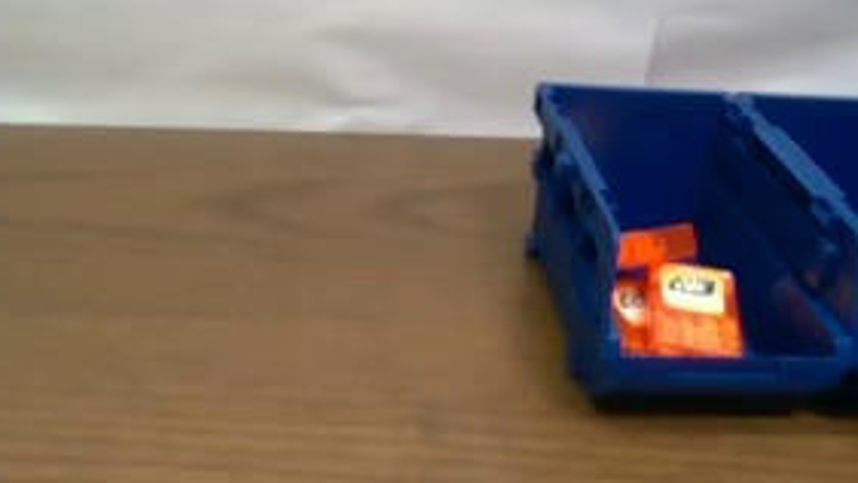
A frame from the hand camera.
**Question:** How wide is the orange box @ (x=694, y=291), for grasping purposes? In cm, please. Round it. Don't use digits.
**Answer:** four centimetres

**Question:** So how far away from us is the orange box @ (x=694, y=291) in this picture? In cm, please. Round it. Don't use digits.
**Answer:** forty-one centimetres

